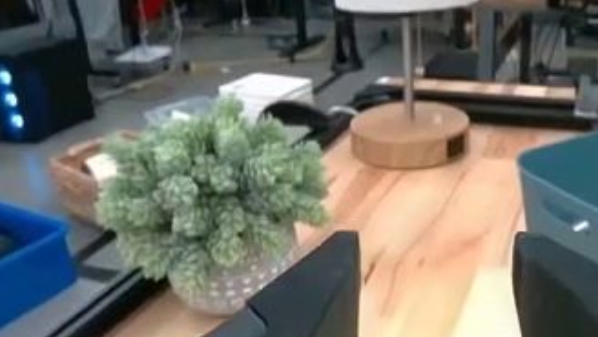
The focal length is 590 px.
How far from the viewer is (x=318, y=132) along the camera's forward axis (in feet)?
2.359

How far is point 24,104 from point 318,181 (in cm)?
345.5

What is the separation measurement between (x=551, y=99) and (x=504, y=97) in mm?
63

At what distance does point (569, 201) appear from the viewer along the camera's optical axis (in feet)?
1.223

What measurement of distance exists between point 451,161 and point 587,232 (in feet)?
0.887

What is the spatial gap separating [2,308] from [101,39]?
9.174 ft

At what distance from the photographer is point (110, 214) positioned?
15.27 inches

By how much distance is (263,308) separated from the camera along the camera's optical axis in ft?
0.247

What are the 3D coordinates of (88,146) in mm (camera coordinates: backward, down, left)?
(-2660, -95, 881)

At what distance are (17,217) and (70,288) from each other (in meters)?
0.315

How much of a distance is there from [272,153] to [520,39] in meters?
3.006

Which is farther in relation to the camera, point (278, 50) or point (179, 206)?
point (278, 50)

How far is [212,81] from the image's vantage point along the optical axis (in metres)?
4.225

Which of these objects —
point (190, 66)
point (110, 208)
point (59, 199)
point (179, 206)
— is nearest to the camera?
point (179, 206)

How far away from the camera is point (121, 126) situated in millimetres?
3571

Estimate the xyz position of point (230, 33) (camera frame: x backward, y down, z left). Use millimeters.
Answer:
(-5565, -1245, 608)

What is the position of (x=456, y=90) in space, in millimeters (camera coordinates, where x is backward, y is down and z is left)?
(-849, -116, -234)

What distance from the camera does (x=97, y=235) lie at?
94.64 inches

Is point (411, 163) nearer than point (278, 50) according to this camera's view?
Yes

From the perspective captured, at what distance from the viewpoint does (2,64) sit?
341.1 cm

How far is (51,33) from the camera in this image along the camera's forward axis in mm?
3733

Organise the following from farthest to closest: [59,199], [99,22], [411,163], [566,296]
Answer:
[99,22], [59,199], [411,163], [566,296]

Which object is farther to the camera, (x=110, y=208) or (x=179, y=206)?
(x=110, y=208)
